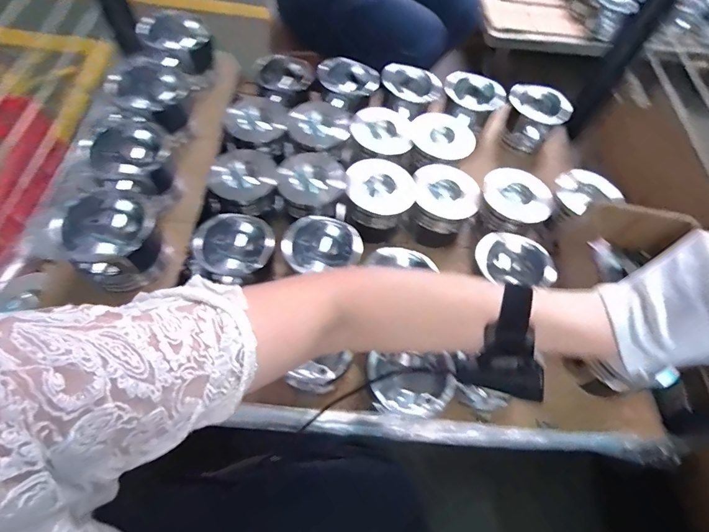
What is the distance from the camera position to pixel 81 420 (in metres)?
0.17

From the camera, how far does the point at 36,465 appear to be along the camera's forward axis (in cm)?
15.5

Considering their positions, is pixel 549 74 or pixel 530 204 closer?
pixel 530 204

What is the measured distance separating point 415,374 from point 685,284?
357 millimetres

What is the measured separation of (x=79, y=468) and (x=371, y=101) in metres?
0.78

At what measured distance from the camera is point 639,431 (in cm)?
60.1

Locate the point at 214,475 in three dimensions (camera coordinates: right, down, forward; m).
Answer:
(-0.166, 0.248, 0.475)

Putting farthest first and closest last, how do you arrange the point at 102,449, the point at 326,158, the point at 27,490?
the point at 326,158 > the point at 102,449 > the point at 27,490

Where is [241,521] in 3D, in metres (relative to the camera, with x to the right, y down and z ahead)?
(-0.129, 0.292, 0.459)

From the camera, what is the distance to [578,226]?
1.983ft

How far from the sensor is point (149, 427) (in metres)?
0.20

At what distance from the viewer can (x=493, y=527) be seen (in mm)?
773

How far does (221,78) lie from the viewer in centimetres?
74.5

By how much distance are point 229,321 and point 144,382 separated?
0.191 ft

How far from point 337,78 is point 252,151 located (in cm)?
26.0

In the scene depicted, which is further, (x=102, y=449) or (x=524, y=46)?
(x=524, y=46)

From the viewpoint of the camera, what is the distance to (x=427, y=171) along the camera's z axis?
27.91 inches

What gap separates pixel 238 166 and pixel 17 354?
1.845 feet

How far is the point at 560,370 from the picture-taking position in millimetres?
634

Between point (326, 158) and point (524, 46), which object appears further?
point (524, 46)

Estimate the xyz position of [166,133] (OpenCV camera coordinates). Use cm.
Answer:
(-30.2, -21.2, 64.1)

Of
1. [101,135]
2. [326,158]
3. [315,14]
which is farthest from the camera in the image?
[315,14]

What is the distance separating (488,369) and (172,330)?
251 mm
